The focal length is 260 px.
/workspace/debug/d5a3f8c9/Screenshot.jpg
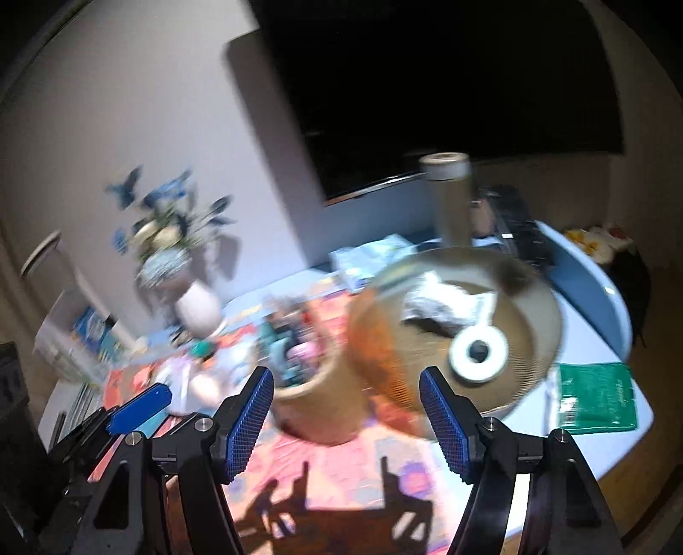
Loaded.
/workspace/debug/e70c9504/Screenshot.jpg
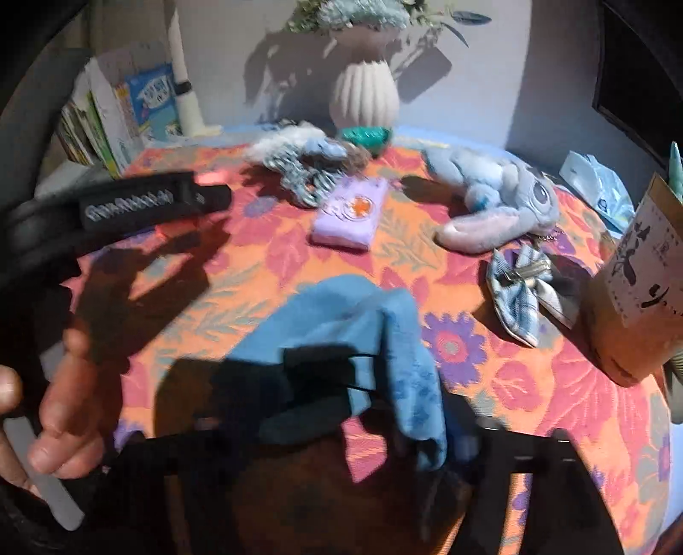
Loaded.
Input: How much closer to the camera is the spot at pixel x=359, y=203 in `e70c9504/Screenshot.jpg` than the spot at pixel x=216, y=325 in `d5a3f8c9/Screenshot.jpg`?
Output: 34.7 centimeters
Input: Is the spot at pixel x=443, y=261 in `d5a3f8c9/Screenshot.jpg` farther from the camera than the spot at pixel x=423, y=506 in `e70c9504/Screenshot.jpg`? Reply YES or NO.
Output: YES
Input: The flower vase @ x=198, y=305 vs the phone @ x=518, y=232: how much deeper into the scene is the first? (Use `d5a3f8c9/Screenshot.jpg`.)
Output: 15.0 centimeters
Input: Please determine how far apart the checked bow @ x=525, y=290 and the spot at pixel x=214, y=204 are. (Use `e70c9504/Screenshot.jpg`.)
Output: 19.3 centimeters
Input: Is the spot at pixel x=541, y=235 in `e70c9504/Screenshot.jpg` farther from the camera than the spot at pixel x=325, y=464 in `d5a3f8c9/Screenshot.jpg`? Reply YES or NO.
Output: NO
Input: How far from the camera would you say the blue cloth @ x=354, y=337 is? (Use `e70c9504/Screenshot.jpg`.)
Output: 8.4 centimeters
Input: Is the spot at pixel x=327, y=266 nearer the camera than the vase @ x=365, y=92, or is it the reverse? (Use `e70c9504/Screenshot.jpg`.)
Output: The spot at pixel x=327, y=266
